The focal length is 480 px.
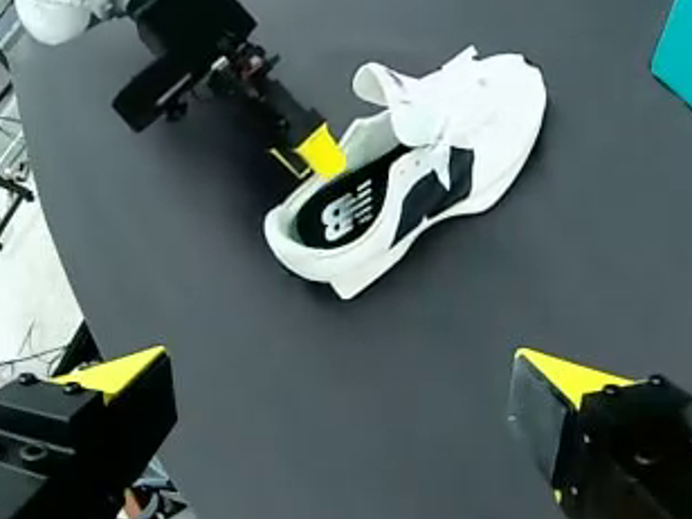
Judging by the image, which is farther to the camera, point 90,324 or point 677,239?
point 90,324

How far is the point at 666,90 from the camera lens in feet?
1.253

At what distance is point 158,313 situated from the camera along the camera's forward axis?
0.520 m

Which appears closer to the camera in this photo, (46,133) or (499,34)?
(499,34)

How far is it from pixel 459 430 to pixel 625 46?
42.4 cm

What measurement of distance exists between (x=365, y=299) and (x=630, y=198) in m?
0.271

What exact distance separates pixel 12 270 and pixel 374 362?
203.7 centimetres

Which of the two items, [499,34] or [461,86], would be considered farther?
[499,34]

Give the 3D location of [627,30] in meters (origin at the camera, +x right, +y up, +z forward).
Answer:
(0.312, 0.237, 0.403)

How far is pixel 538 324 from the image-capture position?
39.3cm

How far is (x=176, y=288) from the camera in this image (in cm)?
51.7

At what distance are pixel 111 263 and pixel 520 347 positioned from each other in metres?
0.488

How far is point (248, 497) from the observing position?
44.6 cm

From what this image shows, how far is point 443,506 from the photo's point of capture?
1.272 ft

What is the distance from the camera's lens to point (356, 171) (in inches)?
16.52

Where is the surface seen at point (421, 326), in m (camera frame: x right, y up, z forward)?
(0.068, -0.063, 0.426)

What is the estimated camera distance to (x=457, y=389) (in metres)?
0.406

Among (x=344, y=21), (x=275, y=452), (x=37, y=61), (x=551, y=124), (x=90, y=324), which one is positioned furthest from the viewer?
(x=37, y=61)

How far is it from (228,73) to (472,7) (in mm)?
326

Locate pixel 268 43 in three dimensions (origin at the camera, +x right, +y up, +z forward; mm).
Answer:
(-99, 270, 544)

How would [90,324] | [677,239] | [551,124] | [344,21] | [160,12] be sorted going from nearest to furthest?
[160,12]
[677,239]
[551,124]
[344,21]
[90,324]

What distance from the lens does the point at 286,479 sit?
0.438 m

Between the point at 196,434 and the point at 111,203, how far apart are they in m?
0.323
